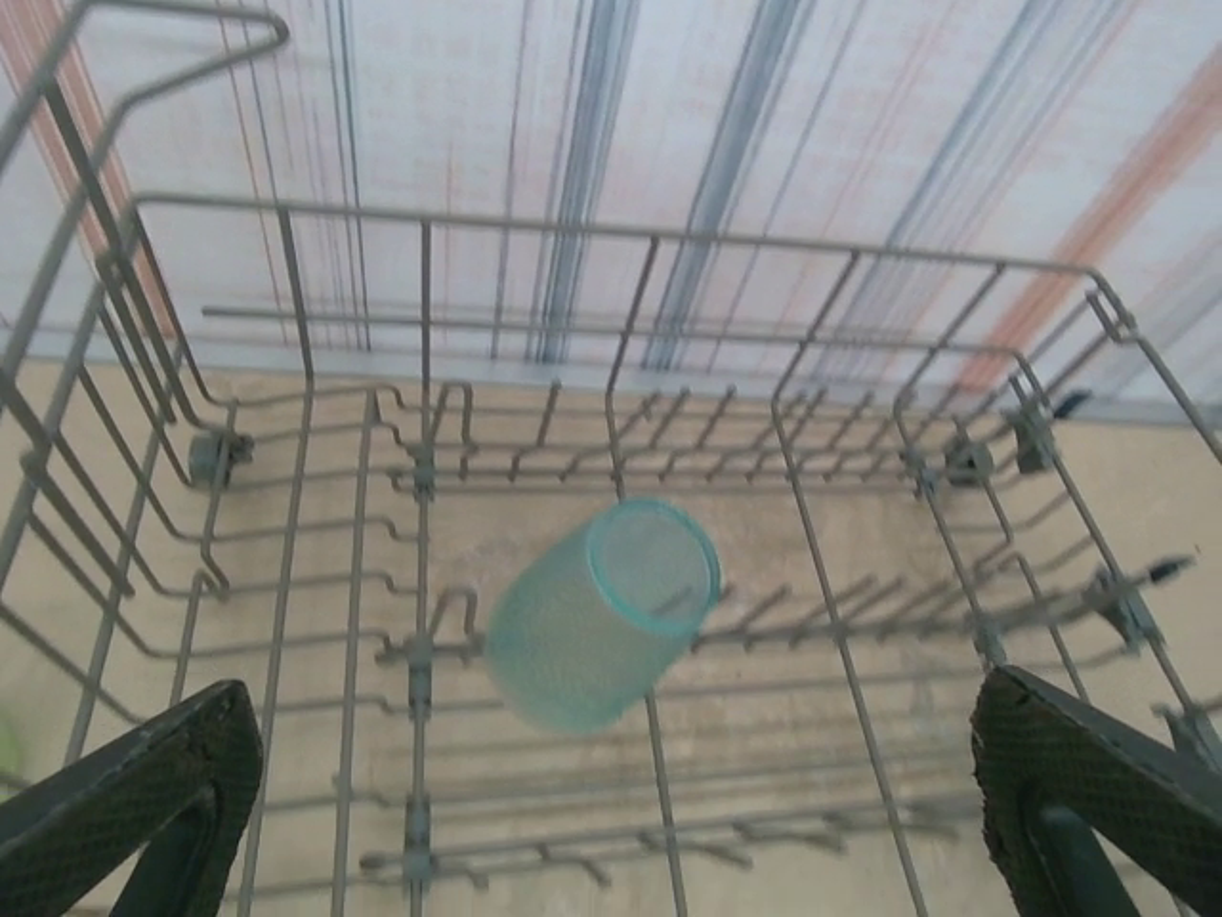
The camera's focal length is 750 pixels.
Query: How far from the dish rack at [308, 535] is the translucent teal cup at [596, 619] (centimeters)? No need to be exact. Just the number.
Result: 21
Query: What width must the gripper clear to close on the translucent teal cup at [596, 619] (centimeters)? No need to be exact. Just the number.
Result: 6
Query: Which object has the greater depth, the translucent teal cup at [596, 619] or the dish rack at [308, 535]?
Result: dish rack
